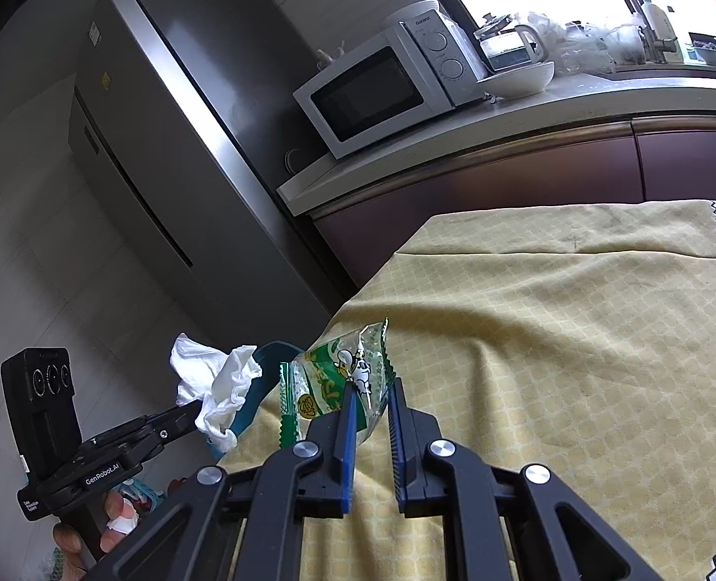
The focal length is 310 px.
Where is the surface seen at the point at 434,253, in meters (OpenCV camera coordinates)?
(0.083, -0.041, 0.331)

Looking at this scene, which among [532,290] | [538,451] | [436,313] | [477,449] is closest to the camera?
[538,451]

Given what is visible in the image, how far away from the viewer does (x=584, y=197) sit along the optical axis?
0.407 m

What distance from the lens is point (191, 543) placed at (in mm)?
40

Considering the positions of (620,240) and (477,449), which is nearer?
(477,449)

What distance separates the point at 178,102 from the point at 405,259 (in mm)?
648

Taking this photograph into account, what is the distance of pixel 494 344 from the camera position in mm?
195

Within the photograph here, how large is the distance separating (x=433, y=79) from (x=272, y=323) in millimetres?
849

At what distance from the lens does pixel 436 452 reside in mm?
70

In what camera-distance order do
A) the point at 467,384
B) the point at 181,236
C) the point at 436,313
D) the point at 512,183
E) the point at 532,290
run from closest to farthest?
the point at 467,384, the point at 532,290, the point at 436,313, the point at 512,183, the point at 181,236

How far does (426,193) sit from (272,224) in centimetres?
36.8

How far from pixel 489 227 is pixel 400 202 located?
1.022ft

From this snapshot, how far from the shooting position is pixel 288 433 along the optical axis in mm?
139

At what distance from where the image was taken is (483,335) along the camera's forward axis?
0.205 meters

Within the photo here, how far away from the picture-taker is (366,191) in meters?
0.617

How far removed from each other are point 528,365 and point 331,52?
3.393 ft

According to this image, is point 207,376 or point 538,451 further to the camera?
point 207,376

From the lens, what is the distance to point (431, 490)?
62 millimetres

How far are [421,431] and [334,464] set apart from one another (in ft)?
0.089

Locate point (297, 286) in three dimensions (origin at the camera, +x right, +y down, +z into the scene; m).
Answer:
(-0.157, -0.011, 0.799)

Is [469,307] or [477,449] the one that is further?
[469,307]

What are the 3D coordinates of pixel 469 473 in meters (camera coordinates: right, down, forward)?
(0.027, 0.044, 0.062)

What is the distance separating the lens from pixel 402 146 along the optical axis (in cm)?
54.2
